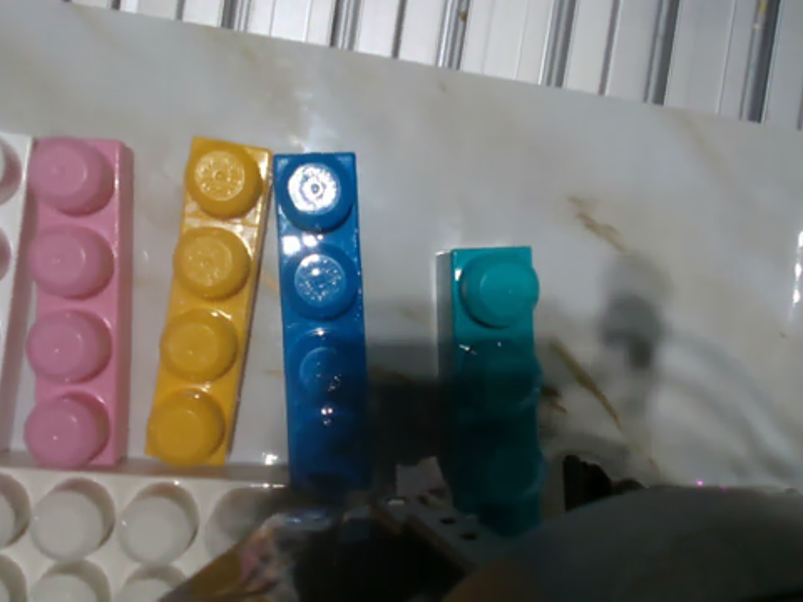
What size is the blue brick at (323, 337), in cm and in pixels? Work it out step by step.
True size ~ 12.7 cm
Endpoints: (313, 154), (332, 497)
Apparent size = sqrt((332 - 313)**2 + (497 - 154)**2) = 344 px
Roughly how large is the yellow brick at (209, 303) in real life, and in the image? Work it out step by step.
True size ~ 11.9 cm
Endpoints: (186, 464), (233, 145)
Apparent size = sqrt((233 - 186)**2 + (464 - 145)**2) = 322 px
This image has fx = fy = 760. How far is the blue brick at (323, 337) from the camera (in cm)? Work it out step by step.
Depth = focal length * true size / apparent size = 760 * 12.7 / 344 = 28.1 cm
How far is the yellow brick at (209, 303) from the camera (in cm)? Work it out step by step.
Depth = focal length * true size / apparent size = 760 * 11.9 / 322 = 28.1 cm
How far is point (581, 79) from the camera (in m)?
0.33
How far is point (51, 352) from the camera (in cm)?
27.8
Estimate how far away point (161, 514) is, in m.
0.28
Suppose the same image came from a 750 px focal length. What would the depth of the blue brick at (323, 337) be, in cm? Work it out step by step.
Depth = focal length * true size / apparent size = 750 * 12.7 / 344 = 27.7 cm
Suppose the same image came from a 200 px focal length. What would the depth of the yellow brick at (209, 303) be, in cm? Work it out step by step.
Depth = focal length * true size / apparent size = 200 * 11.9 / 322 = 7.4 cm
